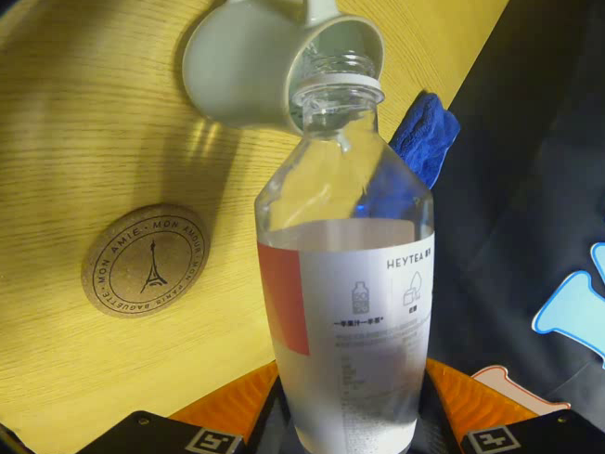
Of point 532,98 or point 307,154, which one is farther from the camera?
point 532,98

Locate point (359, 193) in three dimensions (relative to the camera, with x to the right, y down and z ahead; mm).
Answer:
(16, -11, 80)

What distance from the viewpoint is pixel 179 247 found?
189 millimetres

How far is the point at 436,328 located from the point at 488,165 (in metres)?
0.36

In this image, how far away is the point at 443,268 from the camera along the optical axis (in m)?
0.48

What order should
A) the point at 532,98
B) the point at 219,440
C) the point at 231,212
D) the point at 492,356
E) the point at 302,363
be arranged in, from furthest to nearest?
the point at 492,356 > the point at 532,98 > the point at 231,212 > the point at 302,363 > the point at 219,440

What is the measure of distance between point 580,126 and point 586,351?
1.572 ft

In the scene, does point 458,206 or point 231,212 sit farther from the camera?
point 458,206

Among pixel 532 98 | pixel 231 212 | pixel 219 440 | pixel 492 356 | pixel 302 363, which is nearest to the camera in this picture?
pixel 219 440

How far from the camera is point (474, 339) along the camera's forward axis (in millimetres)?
460

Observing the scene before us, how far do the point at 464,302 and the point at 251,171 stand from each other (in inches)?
18.30

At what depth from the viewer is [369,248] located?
78 mm

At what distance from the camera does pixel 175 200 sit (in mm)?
172

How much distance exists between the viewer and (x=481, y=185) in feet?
1.40

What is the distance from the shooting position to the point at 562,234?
34.8cm

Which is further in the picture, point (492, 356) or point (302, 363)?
point (492, 356)

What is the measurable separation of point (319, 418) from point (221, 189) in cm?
16.4

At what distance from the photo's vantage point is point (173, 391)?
34.8 cm

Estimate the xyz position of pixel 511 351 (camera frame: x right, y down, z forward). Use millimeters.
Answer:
(389, 274, 414)

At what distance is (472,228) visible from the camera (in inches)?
17.53

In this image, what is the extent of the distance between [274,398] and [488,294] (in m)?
0.48

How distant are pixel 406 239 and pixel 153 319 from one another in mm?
232

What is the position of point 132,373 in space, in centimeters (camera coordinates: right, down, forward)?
(-20.7, 18.5, 26.1)
